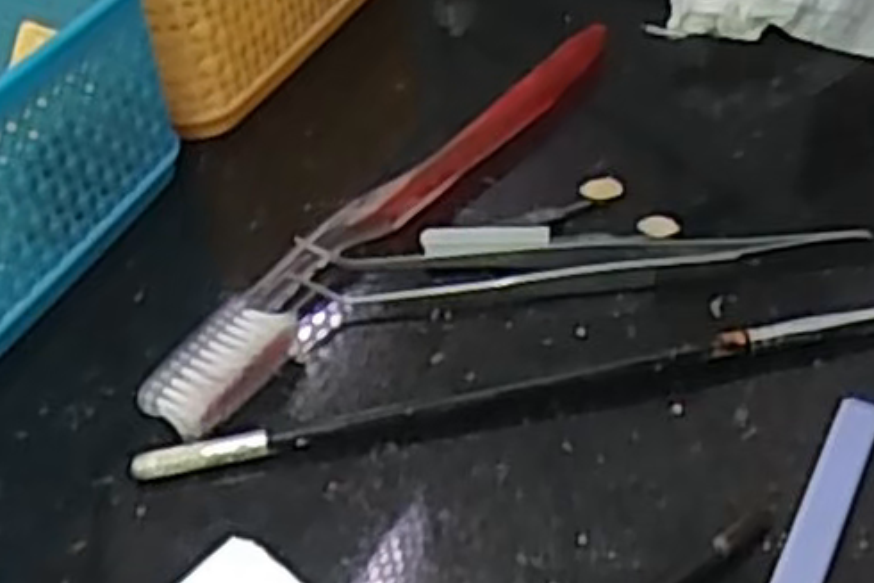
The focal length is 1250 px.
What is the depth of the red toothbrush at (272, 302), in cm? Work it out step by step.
Edges: (172, 432), (591, 24)
True size across the line of sight ≈ 16.0 cm
Apparent size = √((591 - 172)² + (432 - 24)²) = 585 px
Depth = focal length · true size / apparent size = 1250 · 16.0 / 585 = 34.2 cm
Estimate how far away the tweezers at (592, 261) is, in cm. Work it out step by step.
Edges: (310, 287), (873, 239)
True size across the line of sight ≈ 14.5 cm
Apparent size = √((873 - 310)² + (287 - 239)²) = 565 px
Depth = focal length · true size / apparent size = 1250 · 14.5 / 565 = 32.1 cm
